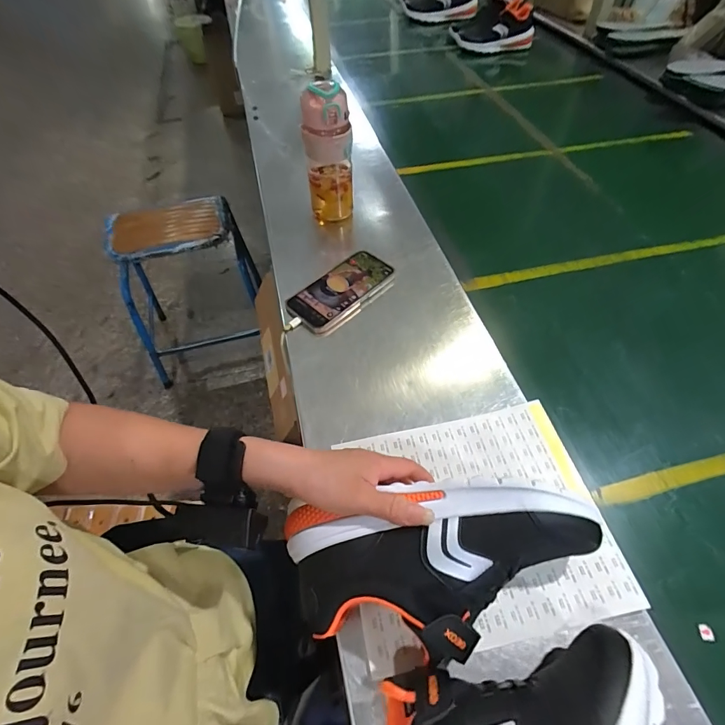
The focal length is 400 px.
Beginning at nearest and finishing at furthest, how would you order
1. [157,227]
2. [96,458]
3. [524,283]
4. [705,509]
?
[96,458], [705,509], [524,283], [157,227]

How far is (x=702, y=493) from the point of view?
435 mm

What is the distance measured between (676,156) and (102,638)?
200.7 centimetres

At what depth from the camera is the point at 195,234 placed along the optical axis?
1.02 metres

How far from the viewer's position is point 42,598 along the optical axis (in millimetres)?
194

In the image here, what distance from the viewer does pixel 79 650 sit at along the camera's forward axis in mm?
206

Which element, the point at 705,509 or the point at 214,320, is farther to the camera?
the point at 214,320

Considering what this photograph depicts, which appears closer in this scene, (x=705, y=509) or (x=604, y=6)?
(x=705, y=509)

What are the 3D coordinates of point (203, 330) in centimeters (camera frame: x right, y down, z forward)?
(-57.4, -11.6, 144.3)

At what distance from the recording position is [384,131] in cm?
98.2

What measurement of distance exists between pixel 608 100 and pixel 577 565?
131.0 centimetres

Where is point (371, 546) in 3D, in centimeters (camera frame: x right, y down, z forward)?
(0.7, 14.3, 31.1)

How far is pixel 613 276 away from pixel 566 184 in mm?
1066

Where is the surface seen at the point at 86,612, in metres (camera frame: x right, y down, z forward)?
(-0.146, 0.133, 0.212)

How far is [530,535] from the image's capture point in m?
0.32

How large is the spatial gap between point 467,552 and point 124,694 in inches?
9.23

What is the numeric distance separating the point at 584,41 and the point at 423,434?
128.2cm

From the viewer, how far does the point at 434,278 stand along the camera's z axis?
1.969 ft

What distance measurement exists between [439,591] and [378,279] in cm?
41.9

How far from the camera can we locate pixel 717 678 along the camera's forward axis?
1.135 feet

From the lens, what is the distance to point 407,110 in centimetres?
99.7

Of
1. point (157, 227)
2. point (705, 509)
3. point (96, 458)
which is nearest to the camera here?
point (96, 458)

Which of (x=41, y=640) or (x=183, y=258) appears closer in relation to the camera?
(x=41, y=640)
